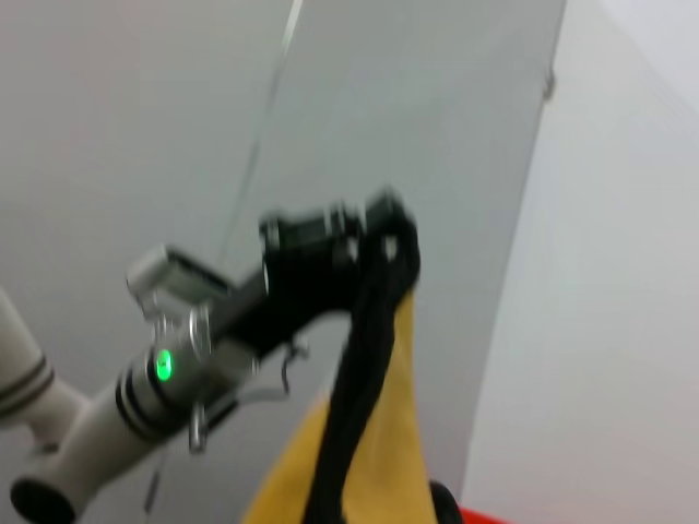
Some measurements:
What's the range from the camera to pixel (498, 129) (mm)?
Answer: 991
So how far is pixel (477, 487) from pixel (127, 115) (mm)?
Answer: 646
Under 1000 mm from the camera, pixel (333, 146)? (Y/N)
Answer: Y
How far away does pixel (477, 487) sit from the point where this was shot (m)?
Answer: 0.895
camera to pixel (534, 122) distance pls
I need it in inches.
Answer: 40.4
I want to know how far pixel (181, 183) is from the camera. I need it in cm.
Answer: 77.1
